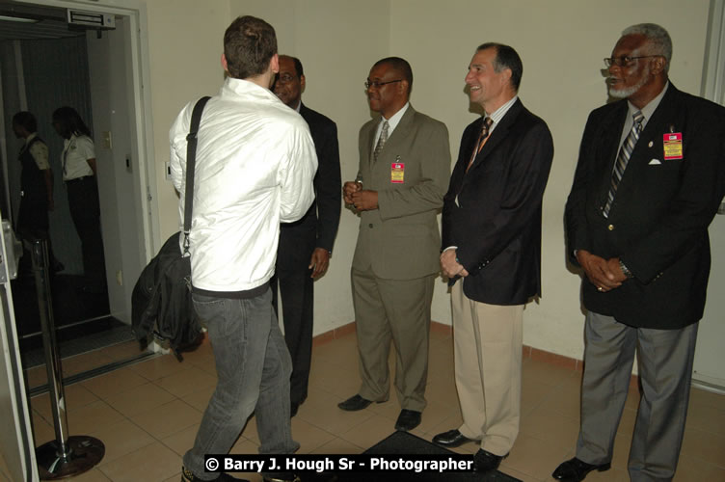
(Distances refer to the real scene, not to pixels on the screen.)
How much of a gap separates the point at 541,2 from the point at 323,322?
267 centimetres

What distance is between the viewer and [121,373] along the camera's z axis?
3439 millimetres

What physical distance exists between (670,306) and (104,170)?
3.87 meters

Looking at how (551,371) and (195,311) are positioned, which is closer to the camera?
(195,311)

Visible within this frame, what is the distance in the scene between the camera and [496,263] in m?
2.31

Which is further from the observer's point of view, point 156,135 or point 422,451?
point 156,135

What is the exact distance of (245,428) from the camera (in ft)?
9.02

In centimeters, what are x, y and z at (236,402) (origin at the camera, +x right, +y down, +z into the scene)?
(-46, 59, 192)

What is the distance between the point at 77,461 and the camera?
2473 mm

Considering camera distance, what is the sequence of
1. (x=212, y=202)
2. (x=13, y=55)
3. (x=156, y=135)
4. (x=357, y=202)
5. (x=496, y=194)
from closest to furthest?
(x=212, y=202), (x=496, y=194), (x=357, y=202), (x=156, y=135), (x=13, y=55)

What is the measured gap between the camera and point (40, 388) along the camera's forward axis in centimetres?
324

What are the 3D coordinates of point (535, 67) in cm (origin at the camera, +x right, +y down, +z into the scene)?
(114, -114, 345)

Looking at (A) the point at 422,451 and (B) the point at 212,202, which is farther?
(A) the point at 422,451

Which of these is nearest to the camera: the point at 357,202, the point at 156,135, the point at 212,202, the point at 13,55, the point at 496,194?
the point at 212,202

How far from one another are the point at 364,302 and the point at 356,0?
2310mm

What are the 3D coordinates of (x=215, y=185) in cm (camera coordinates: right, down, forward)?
(-48, -18, 172)

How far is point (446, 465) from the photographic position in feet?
7.92

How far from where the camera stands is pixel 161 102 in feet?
11.2

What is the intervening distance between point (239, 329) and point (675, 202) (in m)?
1.71

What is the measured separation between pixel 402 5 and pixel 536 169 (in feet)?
7.95

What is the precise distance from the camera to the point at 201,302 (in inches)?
71.4

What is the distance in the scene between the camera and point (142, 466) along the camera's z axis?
2.45 m

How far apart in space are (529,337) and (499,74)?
6.97 feet
